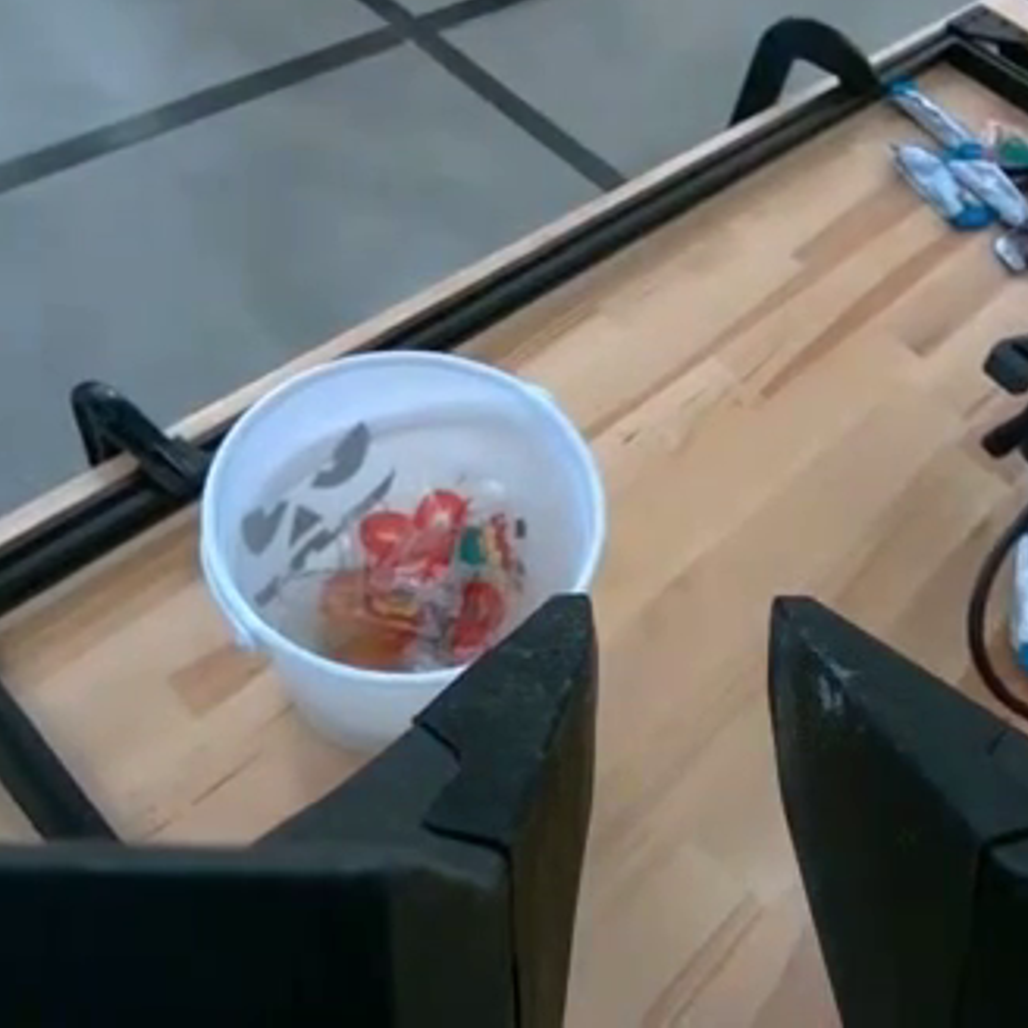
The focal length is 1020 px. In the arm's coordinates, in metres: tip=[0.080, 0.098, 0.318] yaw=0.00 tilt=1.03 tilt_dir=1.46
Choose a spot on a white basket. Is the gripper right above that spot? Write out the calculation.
White basket: at (399, 540)
Spot straight below the gripper: below the image
Offset right in the image ≈ -0.050 m
Offset up in the image ≈ 0.197 m
Image right, in the arm's axes = (cos(yaw), sin(yaw)) = (cos(0.00), sin(0.00)) = (1.000, 0.000)
Image up, in the arm's axes = (-sin(yaw), cos(yaw)) = (0.000, 1.000)
Move = offset right × image right + offset up × image up = -0.050 × (1.000, 0.000) + 0.197 × (0.000, 1.000) = (-0.050, 0.197) m
New position = tip + move = (0.080, 0.098) + (-0.050, 0.197) = (0.030, 0.295) m
Distance to move = √((-0.050)² + 0.197²) = 0.203 m
Lined up (within 0.02 m)? 0.203 ≥ 0.02, so no
